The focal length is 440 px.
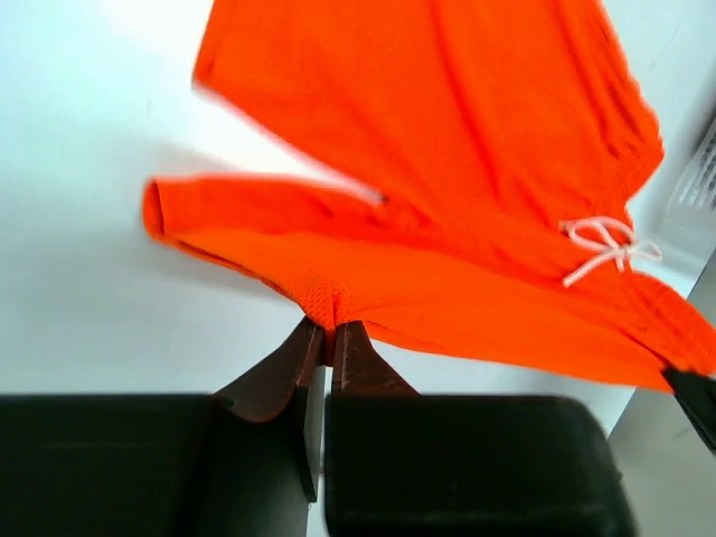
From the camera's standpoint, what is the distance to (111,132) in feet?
0.97

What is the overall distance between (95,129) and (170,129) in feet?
0.15

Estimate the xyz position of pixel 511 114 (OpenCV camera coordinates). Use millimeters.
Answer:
(151, -150, 420)

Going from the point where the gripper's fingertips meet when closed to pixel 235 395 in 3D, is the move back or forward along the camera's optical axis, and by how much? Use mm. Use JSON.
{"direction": "back", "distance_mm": 70}

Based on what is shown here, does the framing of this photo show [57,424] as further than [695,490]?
No

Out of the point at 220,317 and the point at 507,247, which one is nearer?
the point at 220,317

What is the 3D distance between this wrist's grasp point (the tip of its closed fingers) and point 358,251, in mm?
236

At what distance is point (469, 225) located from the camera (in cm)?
43.8

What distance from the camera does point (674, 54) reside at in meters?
0.49

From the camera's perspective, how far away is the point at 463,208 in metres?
0.43

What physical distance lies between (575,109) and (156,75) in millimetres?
396

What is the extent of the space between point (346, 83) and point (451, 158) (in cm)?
12.5

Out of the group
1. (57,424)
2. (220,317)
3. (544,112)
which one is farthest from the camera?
(544,112)

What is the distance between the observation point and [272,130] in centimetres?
34.0

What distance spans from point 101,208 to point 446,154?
0.954 feet

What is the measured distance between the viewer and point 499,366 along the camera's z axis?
1.827 ft

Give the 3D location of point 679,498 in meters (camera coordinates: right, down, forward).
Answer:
(0.525, 0.367, 0.710)

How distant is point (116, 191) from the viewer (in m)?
0.31

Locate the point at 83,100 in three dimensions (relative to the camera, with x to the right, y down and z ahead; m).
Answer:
(-0.176, -0.111, 0.283)

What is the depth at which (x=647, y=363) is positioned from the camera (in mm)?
444

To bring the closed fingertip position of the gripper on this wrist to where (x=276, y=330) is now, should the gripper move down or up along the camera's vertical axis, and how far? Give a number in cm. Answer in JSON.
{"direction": "down", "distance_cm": 3.7}

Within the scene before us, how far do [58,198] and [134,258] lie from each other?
0.209 feet

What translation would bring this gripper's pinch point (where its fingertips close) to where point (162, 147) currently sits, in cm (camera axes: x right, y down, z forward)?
(-13.1, -10.5, 16.3)

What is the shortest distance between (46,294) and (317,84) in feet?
0.83

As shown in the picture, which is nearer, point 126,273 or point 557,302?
point 126,273

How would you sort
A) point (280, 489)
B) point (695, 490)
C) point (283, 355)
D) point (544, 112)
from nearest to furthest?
1. point (280, 489)
2. point (283, 355)
3. point (544, 112)
4. point (695, 490)

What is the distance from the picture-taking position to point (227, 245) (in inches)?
12.88
